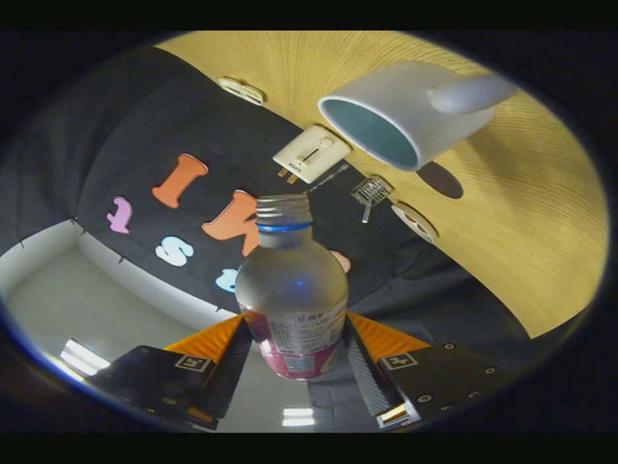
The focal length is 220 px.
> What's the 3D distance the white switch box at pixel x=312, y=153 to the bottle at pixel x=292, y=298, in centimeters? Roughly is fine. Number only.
46
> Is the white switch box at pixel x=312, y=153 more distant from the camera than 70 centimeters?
No
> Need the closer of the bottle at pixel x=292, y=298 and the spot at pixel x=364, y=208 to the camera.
bottle at pixel x=292, y=298
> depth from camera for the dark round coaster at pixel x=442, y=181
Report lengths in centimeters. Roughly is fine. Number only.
31
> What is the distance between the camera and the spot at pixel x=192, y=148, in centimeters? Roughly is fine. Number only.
66
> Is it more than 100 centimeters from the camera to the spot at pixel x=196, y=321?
Yes
